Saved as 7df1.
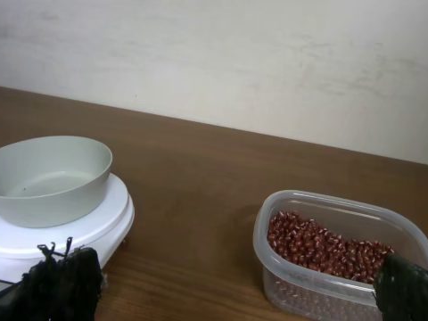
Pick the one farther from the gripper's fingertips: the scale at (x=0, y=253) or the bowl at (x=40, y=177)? bowl
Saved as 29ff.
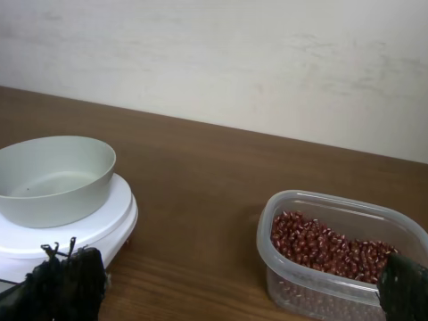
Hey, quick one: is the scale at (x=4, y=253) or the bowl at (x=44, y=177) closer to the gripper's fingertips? scale
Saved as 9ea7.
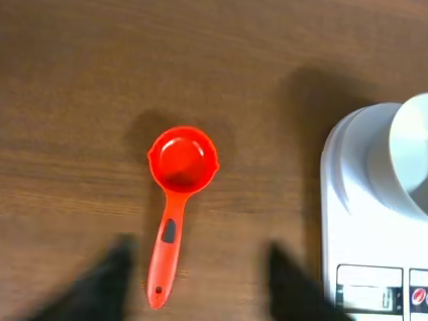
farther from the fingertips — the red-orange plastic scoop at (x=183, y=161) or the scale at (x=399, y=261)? scale
